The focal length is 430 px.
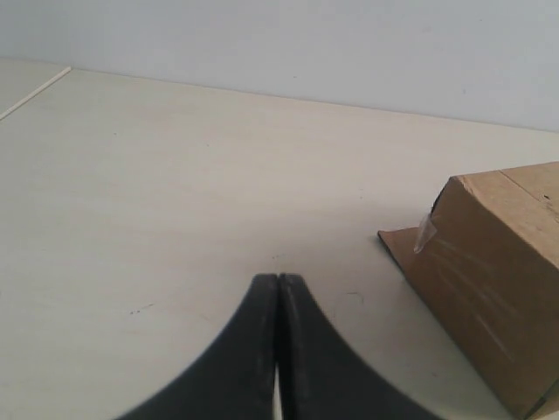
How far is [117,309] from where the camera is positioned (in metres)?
0.31

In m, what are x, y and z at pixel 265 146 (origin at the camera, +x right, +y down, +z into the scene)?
(-0.015, -0.053, 0.520)

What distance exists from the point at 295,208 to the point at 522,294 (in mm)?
214

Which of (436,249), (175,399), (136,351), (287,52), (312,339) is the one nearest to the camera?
(175,399)

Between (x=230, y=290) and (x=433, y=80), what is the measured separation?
450 millimetres

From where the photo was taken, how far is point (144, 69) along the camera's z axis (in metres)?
0.64

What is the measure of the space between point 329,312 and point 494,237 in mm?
126

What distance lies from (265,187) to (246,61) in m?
0.25

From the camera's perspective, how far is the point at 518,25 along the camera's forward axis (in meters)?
0.56

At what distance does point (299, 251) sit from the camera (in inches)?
14.76

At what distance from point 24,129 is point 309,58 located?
1.217 ft

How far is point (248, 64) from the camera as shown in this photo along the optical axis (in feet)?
2.04

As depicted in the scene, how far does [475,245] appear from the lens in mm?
290

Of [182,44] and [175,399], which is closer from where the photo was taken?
[175,399]

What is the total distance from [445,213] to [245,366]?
271mm

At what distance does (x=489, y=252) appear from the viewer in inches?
11.01

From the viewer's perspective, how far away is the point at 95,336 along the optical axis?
289 mm

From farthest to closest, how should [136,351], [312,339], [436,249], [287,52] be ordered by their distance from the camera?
1. [287,52]
2. [436,249]
3. [136,351]
4. [312,339]

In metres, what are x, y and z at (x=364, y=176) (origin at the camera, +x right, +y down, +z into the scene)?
(0.099, -0.016, 0.489)

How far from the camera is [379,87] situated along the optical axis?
628 millimetres

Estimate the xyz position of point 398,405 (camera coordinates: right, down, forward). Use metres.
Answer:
(0.017, 0.031, 0.062)

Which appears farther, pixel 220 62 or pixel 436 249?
pixel 220 62
